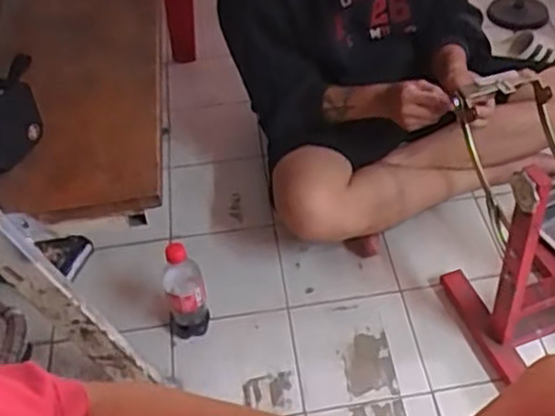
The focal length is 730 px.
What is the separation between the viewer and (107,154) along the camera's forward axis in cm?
96.7

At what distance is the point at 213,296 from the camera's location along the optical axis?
54.92 inches

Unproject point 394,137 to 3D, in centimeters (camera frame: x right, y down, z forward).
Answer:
(25.1, -15.1, 153.2)

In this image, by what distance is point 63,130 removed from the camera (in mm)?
1012

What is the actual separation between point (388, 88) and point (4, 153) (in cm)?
64.0

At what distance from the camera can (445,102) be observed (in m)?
1.205

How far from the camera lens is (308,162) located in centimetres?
126.0

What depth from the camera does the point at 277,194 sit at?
1335mm

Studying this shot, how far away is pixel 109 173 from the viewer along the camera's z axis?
976 millimetres

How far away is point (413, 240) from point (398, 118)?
25.6 centimetres

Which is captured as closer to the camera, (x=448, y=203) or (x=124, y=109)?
(x=124, y=109)

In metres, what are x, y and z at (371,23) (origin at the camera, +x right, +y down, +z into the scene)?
(0.193, -0.378, 1.458)

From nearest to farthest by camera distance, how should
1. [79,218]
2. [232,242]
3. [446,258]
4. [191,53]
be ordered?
[79,218] < [446,258] < [232,242] < [191,53]

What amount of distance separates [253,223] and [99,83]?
511 mm

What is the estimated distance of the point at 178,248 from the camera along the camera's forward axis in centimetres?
118.0

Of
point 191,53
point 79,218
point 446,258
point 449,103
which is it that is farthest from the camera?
point 191,53

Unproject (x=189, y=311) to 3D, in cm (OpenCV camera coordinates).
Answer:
(-15.0, 17.7, 126.9)

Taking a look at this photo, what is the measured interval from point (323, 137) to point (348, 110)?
0.147m

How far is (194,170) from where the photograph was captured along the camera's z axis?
1683 mm

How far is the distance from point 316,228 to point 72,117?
0.471 meters

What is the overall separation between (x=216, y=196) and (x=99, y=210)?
0.628m

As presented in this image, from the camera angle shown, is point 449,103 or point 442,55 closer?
point 449,103
